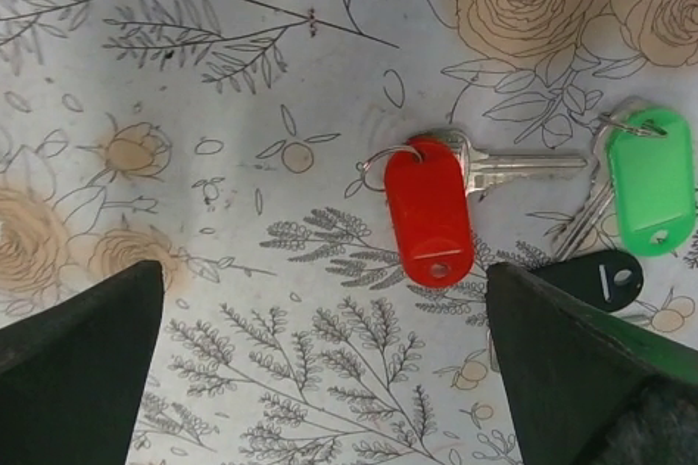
**Asked to hand over the left-hand one of the two as seen in the picture, which would you give, the red key @ (x=427, y=199) or the green key @ (x=653, y=164)?**
The red key

**Which side of the green key @ (x=653, y=164) do I put my fingers on to slide it closer to the gripper, right or left, in the camera view?**
Right

